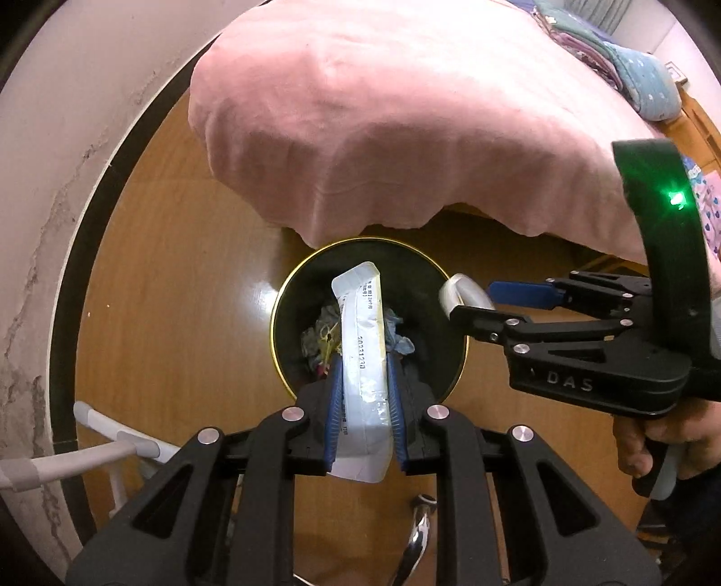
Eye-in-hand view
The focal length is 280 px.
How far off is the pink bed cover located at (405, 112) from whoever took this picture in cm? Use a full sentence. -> The pink bed cover located at (405, 112) lies at roughly 20.9 centimeters from the camera.
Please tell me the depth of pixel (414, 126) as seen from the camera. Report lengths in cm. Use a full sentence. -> In camera coordinates, pixel (414, 126) has a depth of 21.6 centimeters.
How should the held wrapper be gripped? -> Pinch it lightly but firmly between both jaws so it doesn't slip or crumple.
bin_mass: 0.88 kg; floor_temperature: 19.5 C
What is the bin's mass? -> The bin's mass is 0.88 kg.
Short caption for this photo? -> Gripper holding a wrapper over a bin
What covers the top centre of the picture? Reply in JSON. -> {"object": "pink bed cover"}
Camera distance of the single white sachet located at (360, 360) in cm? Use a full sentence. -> The single white sachet located at (360, 360) lies at roughly 12.7 centimeters from the camera.
